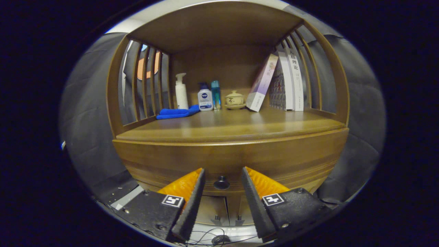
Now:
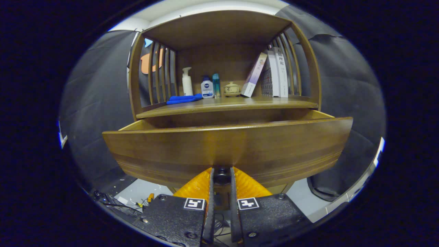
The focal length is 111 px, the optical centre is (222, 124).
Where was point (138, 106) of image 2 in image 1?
[118, 124]
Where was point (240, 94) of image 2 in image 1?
[244, 106]
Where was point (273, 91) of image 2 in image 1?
[286, 103]
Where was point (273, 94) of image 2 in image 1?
[287, 107]
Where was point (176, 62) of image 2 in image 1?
[169, 67]
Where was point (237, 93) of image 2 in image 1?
[241, 105]
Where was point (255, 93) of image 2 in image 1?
[263, 105]
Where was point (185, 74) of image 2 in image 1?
[179, 82]
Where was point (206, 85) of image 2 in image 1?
[204, 95]
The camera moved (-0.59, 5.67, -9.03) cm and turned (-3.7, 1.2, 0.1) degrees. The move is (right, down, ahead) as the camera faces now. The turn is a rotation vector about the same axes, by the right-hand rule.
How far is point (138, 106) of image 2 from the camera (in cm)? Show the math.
Match in image 1: (118, 124)
Lens distortion: too large to triangulate
Depth: about 26.6 cm
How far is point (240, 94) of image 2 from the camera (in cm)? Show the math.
Match in image 1: (244, 106)
Lens distortion: too large to triangulate
Depth: about 50.8 cm
